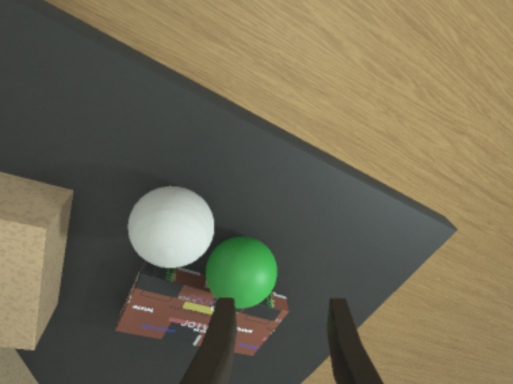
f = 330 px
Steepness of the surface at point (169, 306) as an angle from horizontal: 0 deg
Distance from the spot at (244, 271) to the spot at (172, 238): 6.9 cm
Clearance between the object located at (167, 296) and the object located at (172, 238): 3.6 cm
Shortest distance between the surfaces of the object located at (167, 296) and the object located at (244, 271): 1.2 cm
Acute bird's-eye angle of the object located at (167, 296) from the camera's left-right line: 28 deg
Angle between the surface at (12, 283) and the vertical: 90 deg
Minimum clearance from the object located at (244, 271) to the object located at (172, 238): 1.3 cm
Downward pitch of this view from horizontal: 59 deg
